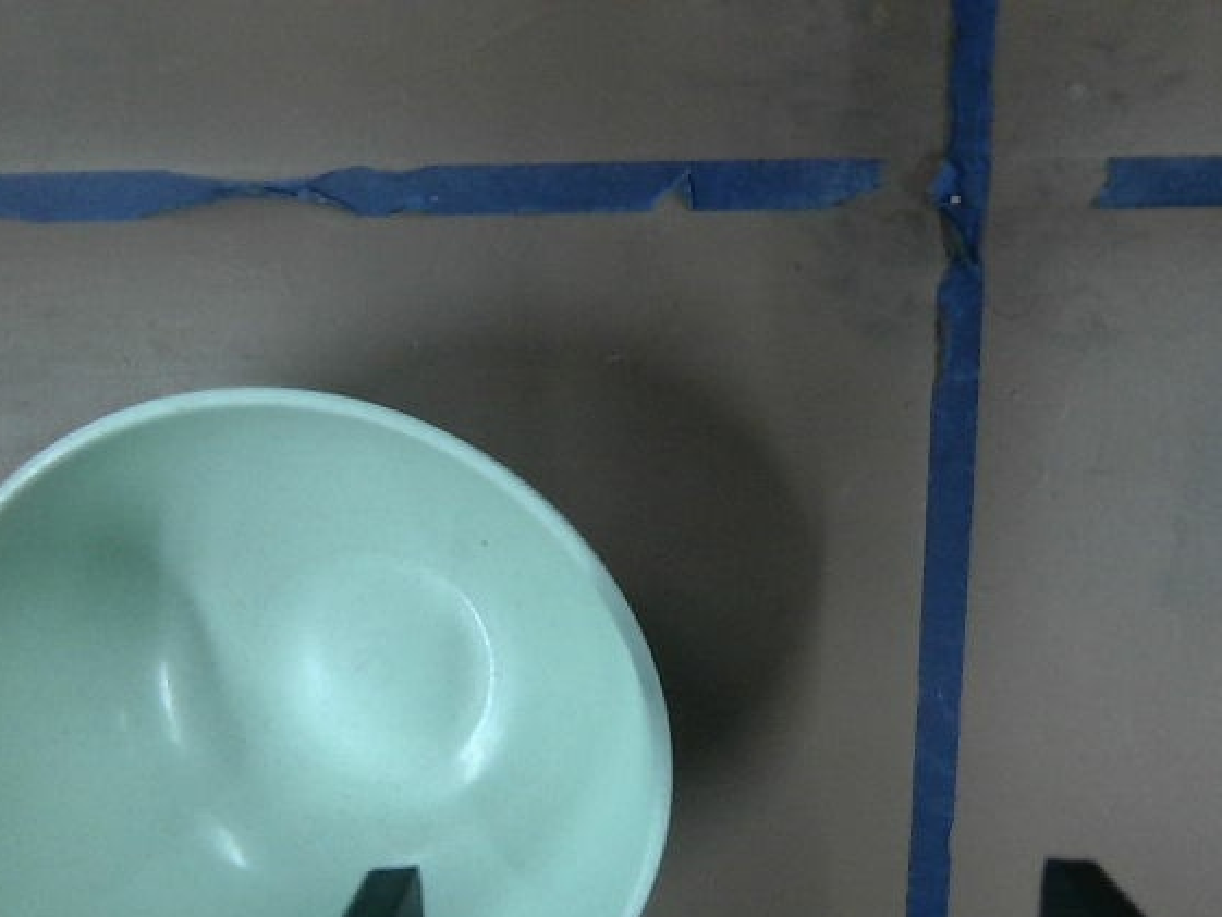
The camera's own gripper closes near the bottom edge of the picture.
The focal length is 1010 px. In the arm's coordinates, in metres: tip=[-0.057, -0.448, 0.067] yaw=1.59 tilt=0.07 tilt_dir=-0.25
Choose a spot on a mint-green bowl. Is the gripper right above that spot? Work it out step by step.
Mint-green bowl: pixel (277, 695)
Spot straight below the gripper: (710, 725)
Error right in the image ≈ -0.099 m
Error up in the image ≈ 0.010 m
Image right, in the arm's axes = (cos(yaw), sin(yaw)) = (cos(1.59), sin(1.59)) = (-0.019, 1.000)
Image up, in the arm's axes = (-sin(yaw), cos(yaw)) = (-1.000, -0.019)
Move = error right · image right + error up · image up = -0.099 · (-0.019, 1.000) + 0.010 · (-1.000, -0.019) = (-0.008, -0.099) m
Target = tip + move = (-0.057, -0.448) + (-0.008, -0.099) = (-0.065, -0.547) m
Distance to move = √((-0.008)² + (-0.099)²) = 0.099 m
Lined up (within 0.02 m)? 0.099 ≥ 0.02, so no
